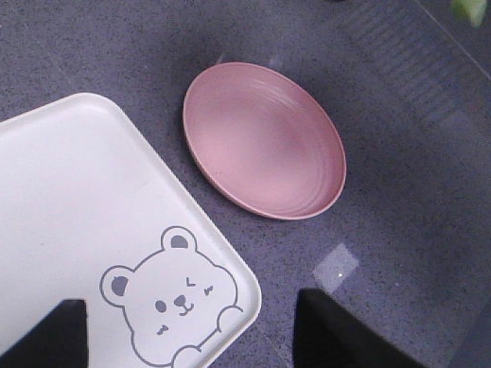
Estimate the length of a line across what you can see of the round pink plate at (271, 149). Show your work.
Real span ≈ 19.8 cm
Endpoints: (197, 76), (328, 206)
Apparent span = √((328 - 197)² + (206 - 76)²) = 185 px
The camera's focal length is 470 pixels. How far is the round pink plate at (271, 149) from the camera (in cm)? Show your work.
Depth = focal length · real span / apparent span = 470 · 19.8 / 185 = 50.3 cm
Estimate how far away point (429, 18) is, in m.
0.834
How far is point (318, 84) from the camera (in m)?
0.628
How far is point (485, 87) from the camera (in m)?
0.797
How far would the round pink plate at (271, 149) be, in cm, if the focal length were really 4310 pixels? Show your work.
Depth = focal length · real span / apparent span = 4310 · 19.8 / 185 = 461.3 cm
